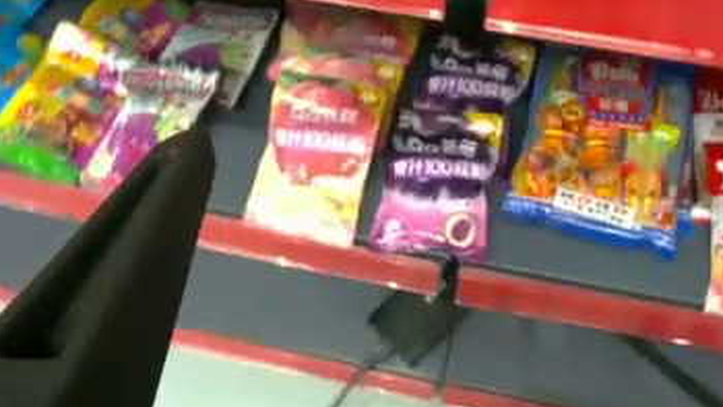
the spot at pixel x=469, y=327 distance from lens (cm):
100
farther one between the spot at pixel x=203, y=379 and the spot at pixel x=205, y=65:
spot at pixel x=203, y=379
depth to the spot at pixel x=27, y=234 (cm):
112
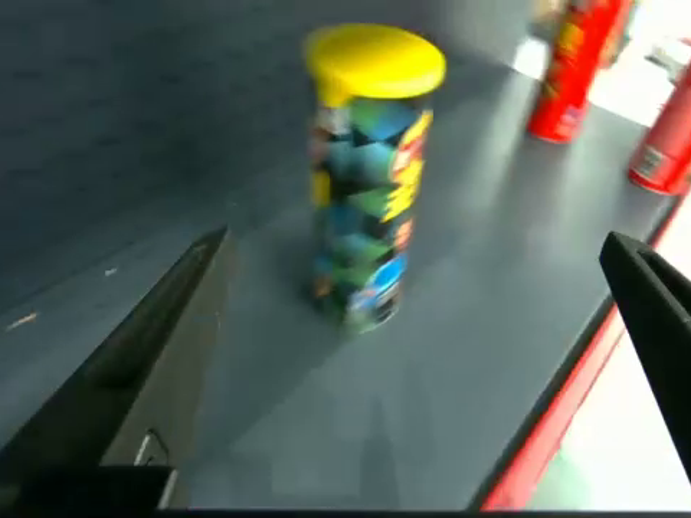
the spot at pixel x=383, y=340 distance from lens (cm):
37
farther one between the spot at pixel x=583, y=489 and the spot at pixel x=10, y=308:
spot at pixel x=10, y=308
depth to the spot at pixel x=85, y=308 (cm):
41
